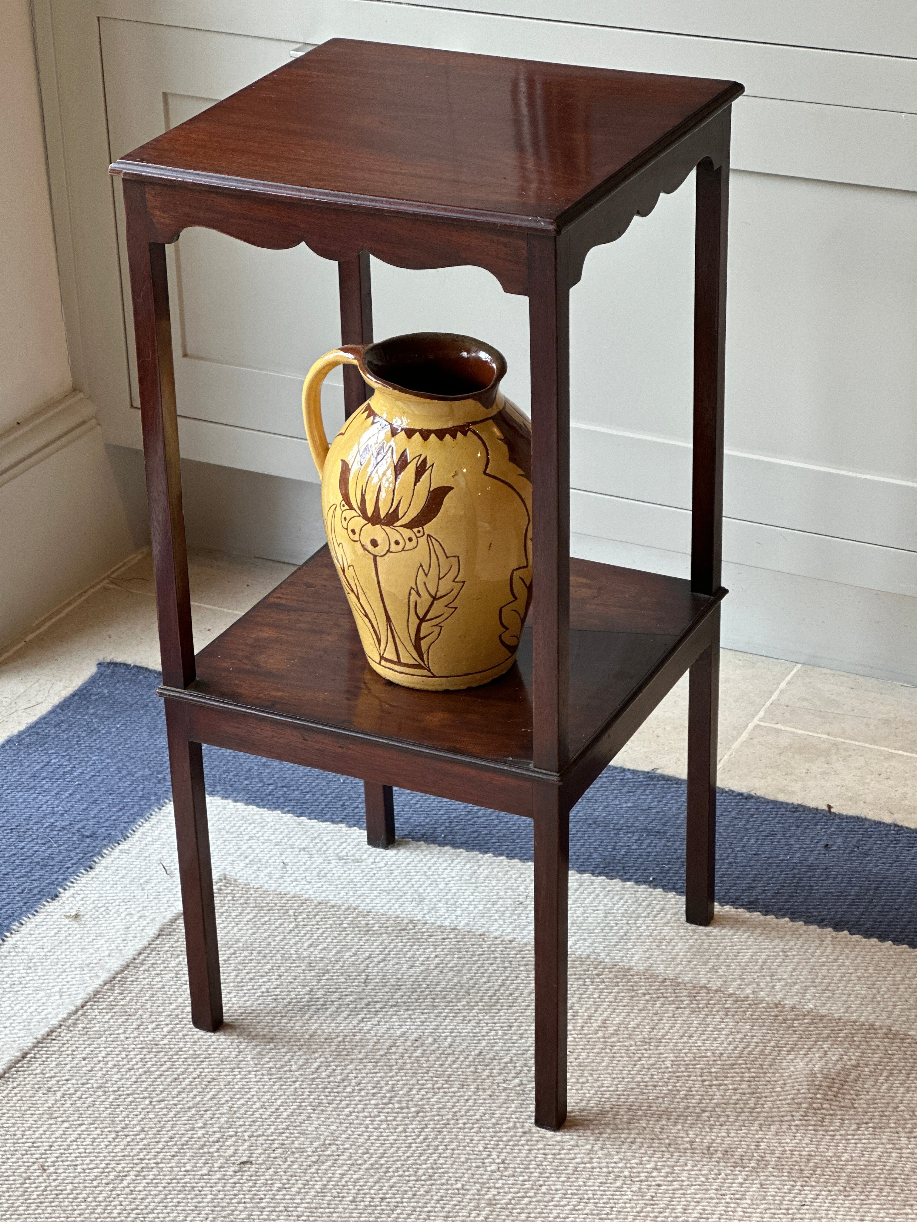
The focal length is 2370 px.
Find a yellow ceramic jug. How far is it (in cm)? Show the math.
Location: (429, 509)
Opposite edges: (407, 335), (449, 687)
Size in the image = √((449 − 407)² + (687 − 335)²) = 354 px
True size ≈ 29.1 cm
Depth = focal length × true size / size in the image = 2370 × 29.1 / 354 = 194.8 cm
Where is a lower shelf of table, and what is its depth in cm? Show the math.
Location: (466, 723)
Opposite edges: (168, 689), (696, 655)
Size in the image = √((696 − 168)² + (689 − 655)²) = 529 px
True size ≈ 45.9 cm
Depth = focal length × true size / size in the image = 2370 × 45.9 / 529 = 205.6 cm
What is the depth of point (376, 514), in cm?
192.8
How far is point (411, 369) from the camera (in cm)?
203.9
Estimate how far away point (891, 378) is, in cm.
250.9
